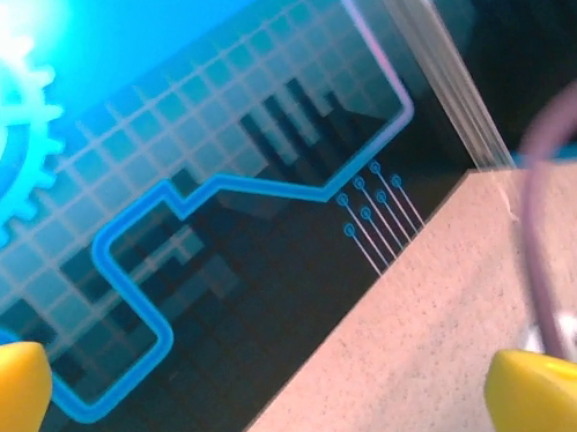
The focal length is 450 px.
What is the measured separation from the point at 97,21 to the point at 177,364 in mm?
388

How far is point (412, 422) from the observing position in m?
0.424

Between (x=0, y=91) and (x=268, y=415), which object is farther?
(x=268, y=415)

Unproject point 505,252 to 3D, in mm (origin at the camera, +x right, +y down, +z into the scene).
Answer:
(253, 42, 541)

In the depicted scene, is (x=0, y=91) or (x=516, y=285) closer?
(x=0, y=91)

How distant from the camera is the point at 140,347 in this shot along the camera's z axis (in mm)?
487

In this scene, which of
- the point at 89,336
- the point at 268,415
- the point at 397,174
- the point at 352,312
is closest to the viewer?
the point at 89,336

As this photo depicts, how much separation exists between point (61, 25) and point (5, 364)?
47.0 centimetres

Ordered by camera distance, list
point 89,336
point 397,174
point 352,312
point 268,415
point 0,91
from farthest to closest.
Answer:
point 397,174, point 352,312, point 268,415, point 89,336, point 0,91

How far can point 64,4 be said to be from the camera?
1.465 feet

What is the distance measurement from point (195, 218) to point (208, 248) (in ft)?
0.126

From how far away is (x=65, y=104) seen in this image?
45.0cm

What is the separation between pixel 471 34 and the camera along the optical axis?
2.101 ft

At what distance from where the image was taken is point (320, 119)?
23.87 inches

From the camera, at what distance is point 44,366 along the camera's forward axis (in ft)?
0.300

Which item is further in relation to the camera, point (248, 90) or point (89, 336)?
point (248, 90)

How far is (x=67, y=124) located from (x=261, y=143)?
0.741ft

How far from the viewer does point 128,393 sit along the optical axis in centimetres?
48.0

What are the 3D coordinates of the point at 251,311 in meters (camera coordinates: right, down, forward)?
(-0.046, 0.116, 0.552)

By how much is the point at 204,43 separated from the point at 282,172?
184mm

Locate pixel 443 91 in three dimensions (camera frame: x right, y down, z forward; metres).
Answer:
(0.238, -0.192, 0.704)

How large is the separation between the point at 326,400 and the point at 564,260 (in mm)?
292

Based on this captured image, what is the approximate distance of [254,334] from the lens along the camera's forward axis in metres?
0.554
